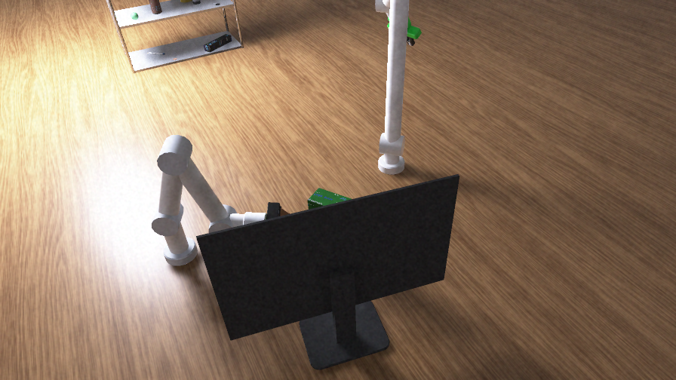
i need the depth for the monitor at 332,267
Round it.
111 cm

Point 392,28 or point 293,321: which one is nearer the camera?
point 293,321

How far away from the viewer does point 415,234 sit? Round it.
113 cm

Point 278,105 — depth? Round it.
230 cm

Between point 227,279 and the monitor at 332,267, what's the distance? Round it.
24 cm

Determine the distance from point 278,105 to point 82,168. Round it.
90 cm

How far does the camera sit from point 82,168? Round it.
196 cm

